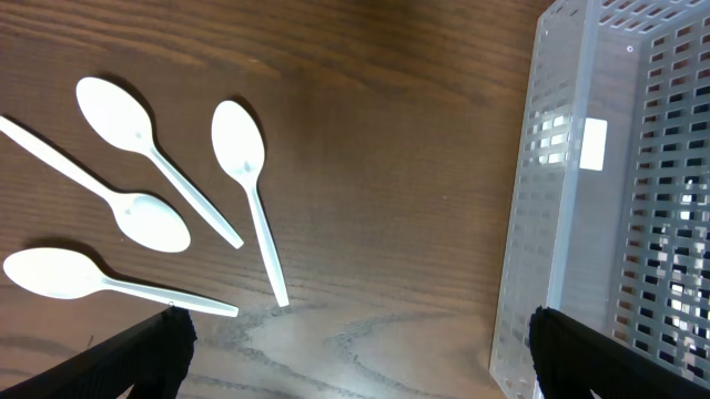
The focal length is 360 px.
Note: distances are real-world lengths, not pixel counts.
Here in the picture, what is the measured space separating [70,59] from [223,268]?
0.660ft

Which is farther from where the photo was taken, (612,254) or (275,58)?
(612,254)

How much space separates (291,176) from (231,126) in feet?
0.200

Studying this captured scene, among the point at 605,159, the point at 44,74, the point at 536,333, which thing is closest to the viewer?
the point at 536,333

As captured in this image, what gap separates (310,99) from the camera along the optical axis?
0.970 feet

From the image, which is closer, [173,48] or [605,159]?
[173,48]

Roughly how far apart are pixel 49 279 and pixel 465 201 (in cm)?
33.7

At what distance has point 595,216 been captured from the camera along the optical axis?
0.320m

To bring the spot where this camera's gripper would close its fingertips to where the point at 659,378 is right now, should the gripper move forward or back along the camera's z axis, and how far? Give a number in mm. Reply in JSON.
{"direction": "back", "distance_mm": 37}

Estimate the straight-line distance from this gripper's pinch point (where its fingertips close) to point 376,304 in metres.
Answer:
0.217

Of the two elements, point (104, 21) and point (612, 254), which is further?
point (612, 254)

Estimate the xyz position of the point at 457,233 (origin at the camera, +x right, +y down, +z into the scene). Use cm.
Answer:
(8.6, 2.8, 31.0)

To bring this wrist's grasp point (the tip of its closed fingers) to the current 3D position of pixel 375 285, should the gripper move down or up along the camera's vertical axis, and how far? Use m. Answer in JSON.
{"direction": "down", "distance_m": 0.038}

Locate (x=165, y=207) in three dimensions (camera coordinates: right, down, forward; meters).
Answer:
(-0.151, 0.006, 0.284)

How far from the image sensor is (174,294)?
11.30 inches

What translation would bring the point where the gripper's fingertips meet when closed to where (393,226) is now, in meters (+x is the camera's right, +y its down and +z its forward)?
(0.031, -0.012, 0.209)

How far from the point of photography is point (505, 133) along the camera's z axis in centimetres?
31.3

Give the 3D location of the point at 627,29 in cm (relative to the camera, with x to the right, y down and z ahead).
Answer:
(23.6, -15.0, 31.1)

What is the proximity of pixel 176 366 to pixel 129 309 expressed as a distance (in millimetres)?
242

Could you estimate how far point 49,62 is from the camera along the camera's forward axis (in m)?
0.275

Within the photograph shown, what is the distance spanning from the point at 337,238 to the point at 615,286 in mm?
254

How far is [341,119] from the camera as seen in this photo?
0.298 metres

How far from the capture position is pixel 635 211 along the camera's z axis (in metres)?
0.314

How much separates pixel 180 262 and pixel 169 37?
180 millimetres

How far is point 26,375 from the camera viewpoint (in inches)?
10.92

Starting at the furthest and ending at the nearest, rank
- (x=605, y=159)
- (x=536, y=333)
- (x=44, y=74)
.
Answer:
(x=605, y=159), (x=44, y=74), (x=536, y=333)

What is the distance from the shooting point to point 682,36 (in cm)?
28.8
